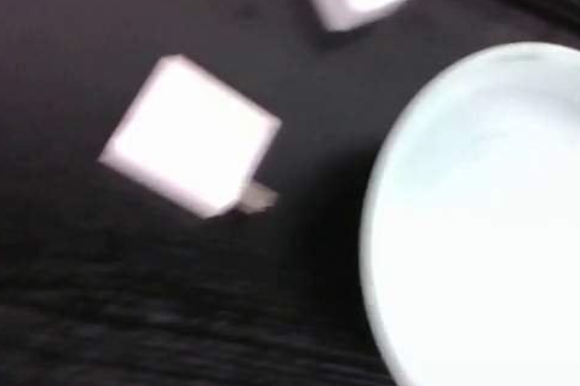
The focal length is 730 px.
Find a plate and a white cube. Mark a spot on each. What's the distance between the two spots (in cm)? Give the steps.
Plate: at (526, 266), depth: about 34.2 cm
White cube: at (193, 139), depth: about 31.5 cm
Offset in the image plane: about 15.9 cm
Depth offset = 34.2 - 31.5 = 2.7 cm
Straight-line distance = sqrt(offset in the image plane^2 + depth offset^2) = sqrt(15.9^2 + 2.7^2) = 16.1 cm
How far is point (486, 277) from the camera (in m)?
0.332
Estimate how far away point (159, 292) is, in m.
0.323
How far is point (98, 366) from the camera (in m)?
0.306
